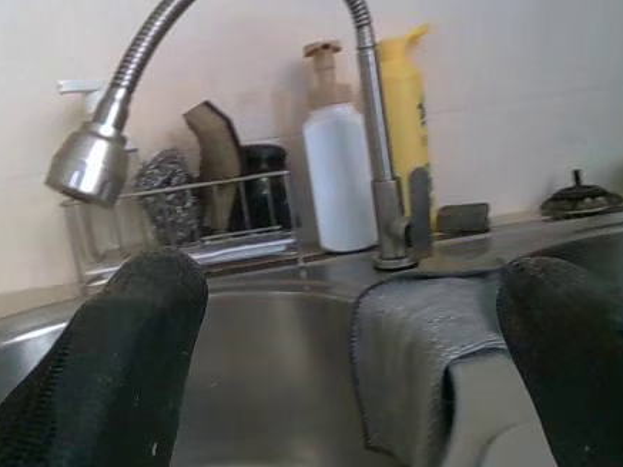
distance from camera to pixel (436, 311)?
=> approx. 36.9 centimeters
how far away is pixel (44, 143) from the camera in this shot
=> approx. 56.7 centimeters
Now find how far pixel (464, 154) is from pixel (44, 143).
=> approx. 41.7 centimeters
What's the distance from my viewpoint to pixel (121, 17)?
=> approx. 55.2 centimeters
Distance between pixel (532, 355) and pixel (439, 34) please
=> approx. 52.9 centimeters
